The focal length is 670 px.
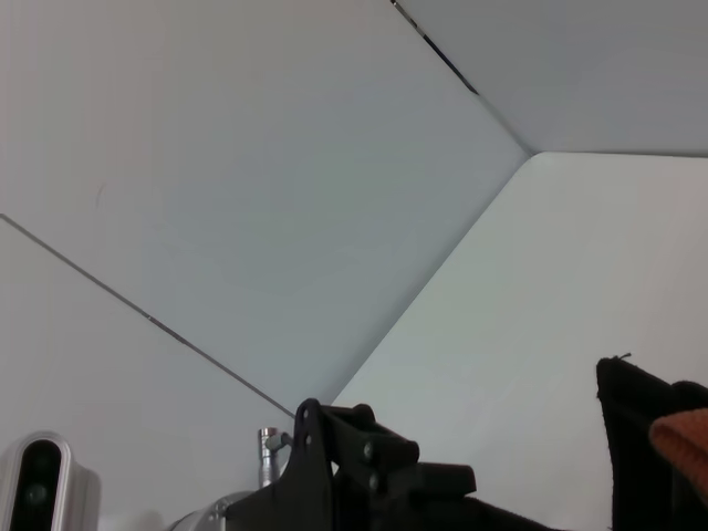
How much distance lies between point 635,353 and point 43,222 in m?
0.51

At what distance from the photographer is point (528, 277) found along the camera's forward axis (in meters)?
0.62

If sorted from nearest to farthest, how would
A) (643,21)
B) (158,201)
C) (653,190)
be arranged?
(643,21) < (653,190) < (158,201)

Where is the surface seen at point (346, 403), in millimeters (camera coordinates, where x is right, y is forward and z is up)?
(-16, 721, -147)

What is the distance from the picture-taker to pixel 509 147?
0.78 metres

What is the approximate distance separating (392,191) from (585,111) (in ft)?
0.71

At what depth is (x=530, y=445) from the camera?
1.616ft

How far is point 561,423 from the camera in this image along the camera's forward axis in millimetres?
483

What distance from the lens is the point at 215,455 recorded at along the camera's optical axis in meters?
0.72

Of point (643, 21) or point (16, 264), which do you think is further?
point (16, 264)

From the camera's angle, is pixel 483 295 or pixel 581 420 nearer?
pixel 581 420

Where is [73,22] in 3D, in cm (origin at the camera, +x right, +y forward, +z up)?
(-25.1, 58.9, 21.3)

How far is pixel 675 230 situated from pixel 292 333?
1.283ft

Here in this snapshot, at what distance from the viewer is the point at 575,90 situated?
1.961 ft

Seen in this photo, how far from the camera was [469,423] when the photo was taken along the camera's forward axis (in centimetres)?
56.0

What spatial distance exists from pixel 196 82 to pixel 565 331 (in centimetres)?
40.4

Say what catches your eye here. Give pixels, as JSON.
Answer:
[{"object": "bag", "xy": [636, 415]}]

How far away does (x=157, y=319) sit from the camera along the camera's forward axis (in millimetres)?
668
